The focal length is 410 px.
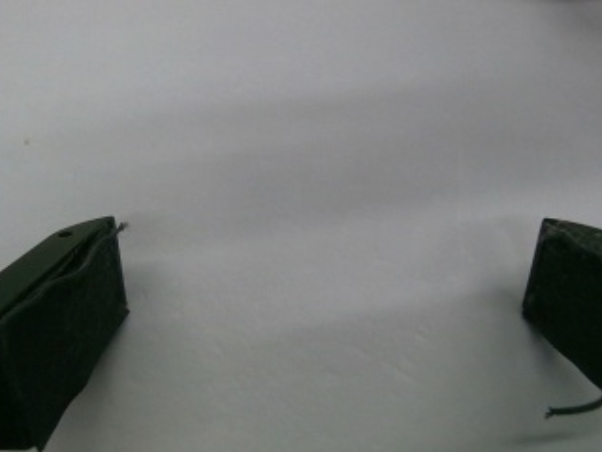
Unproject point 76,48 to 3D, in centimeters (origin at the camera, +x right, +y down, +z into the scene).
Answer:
(-7.3, -5.7, 12.8)

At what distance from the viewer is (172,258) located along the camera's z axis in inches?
3.93

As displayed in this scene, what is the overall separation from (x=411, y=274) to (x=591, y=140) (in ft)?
0.23

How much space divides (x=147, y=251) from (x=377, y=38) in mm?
97

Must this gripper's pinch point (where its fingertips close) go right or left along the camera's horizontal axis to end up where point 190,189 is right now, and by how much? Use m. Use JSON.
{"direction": "left", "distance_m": 0.034}

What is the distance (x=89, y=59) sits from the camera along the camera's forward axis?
12.6 centimetres

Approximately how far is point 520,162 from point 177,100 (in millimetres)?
99

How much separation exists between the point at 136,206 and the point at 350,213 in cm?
5.6

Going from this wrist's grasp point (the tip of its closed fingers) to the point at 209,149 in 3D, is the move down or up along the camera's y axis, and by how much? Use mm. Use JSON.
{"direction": "up", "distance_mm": 29}

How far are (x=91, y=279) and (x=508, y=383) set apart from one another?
0.09 meters

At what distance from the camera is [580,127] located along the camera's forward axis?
0.12 m

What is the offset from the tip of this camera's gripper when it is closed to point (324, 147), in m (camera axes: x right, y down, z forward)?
(0.002, -0.029, 0.000)

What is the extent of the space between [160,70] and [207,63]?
0.01 meters

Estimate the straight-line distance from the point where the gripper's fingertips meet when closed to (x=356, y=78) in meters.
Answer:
0.06

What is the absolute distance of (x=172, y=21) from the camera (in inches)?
5.27

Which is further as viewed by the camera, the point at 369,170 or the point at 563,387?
the point at 369,170

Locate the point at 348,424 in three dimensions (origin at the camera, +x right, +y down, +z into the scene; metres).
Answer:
(0.010, 0.042, 0.086)

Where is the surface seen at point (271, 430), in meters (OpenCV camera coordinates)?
(-0.006, 0.043, 0.085)

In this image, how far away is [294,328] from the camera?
0.09 metres

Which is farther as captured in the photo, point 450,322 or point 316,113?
point 316,113

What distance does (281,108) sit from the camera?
120 millimetres

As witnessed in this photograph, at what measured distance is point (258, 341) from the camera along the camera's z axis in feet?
0.30

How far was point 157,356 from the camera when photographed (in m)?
0.09

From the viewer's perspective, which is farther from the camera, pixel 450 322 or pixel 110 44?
pixel 110 44

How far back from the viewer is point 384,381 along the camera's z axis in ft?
0.29
